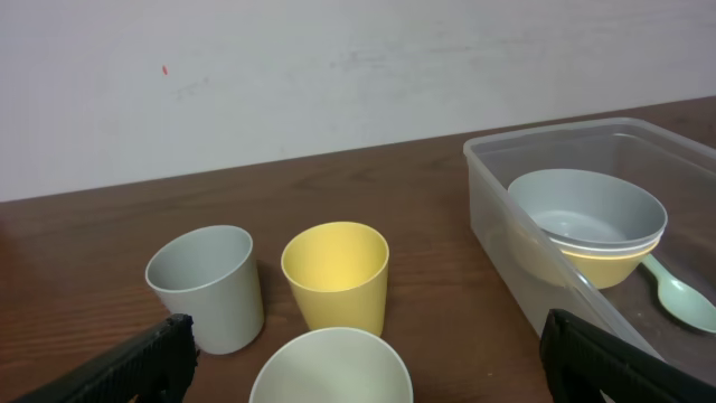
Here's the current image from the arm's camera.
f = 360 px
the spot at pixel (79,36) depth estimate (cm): 47
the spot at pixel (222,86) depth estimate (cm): 52
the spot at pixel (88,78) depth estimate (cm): 50
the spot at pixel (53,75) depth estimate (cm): 49
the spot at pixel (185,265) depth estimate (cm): 29
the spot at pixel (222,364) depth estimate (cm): 29
